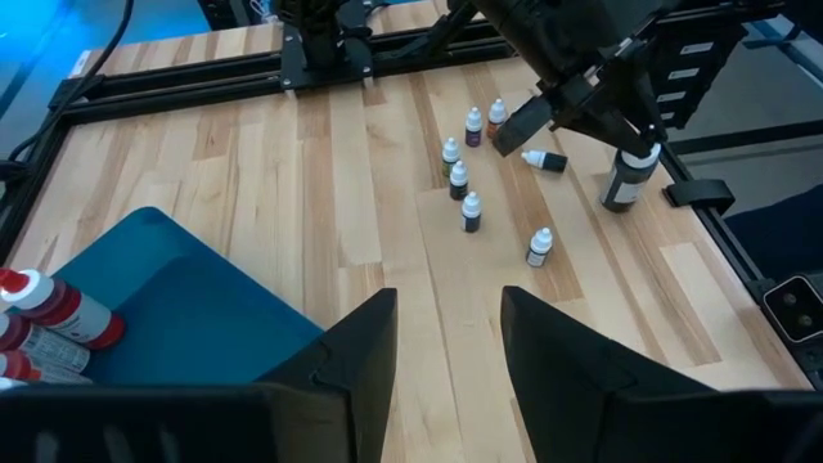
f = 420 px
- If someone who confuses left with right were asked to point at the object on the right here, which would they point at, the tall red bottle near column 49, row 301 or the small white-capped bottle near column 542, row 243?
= the tall red bottle
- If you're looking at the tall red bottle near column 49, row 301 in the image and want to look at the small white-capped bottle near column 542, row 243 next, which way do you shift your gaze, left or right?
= right
